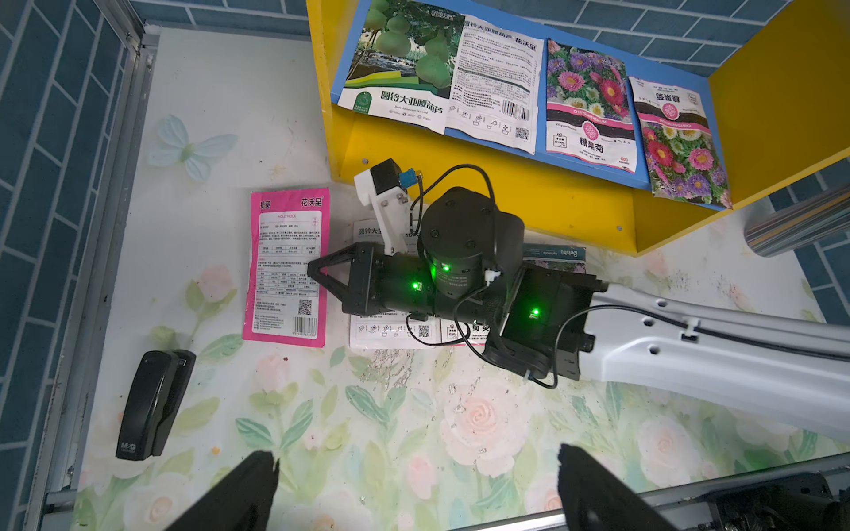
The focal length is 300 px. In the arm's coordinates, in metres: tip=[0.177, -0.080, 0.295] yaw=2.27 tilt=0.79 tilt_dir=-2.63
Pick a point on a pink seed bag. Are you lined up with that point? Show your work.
Pink seed bag: at (285, 257)
Going straight down, the gripper lands at: (372, 403)
Error right in the picture ≈ -0.119 m
Error up in the picture ≈ 0.166 m
Picture right, in the arm's axes = (cos(yaw), sin(yaw)) = (cos(2.27), sin(2.27)) = (-0.644, 0.765)
Picture up, in the arm's axes = (-sin(yaw), cos(yaw)) = (-0.765, -0.644)
Move = error right × picture right + error up × picture up = -0.119 × (-0.644, 0.765) + 0.166 × (-0.765, -0.644) = (-0.050, -0.198) m
New position = tip + move = (0.177, -0.080) + (-0.050, -0.198) = (0.127, -0.278) m
Distance to move = √((-0.050)² + (-0.198)²) = 0.204 m
Lined up (within 0.02 m)? 0.204 ≥ 0.02, so no
